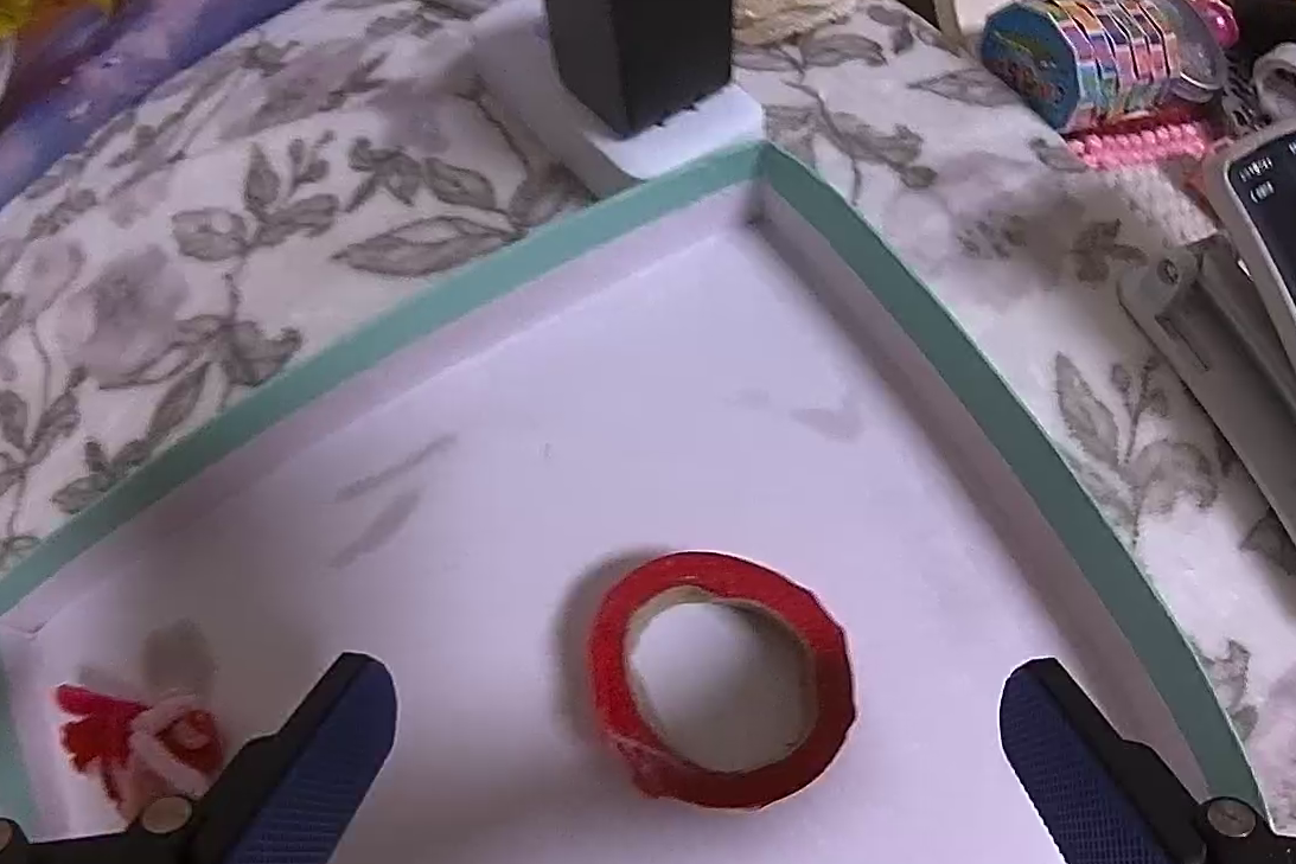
Compared with the red tape roll, does the phone have more room between it and the photo's top edge?
[A] yes
[B] no
Answer: B
If this image were projected onto a thin translucent screen, which side of the phone would the red tape roll seem to be on, left or right, to someone standing beside the projector?
[A] left
[B] right
Answer: A
Someone behind the camera is looking at the phone. Which way should they turn their head to see the red tape roll, left or right?
[A] left
[B] right
Answer: A
Suppose the picture is drawn on a screen starting at its top row. Which shows up first, the phone or the red tape roll?
[A] the phone
[B] the red tape roll
Answer: A
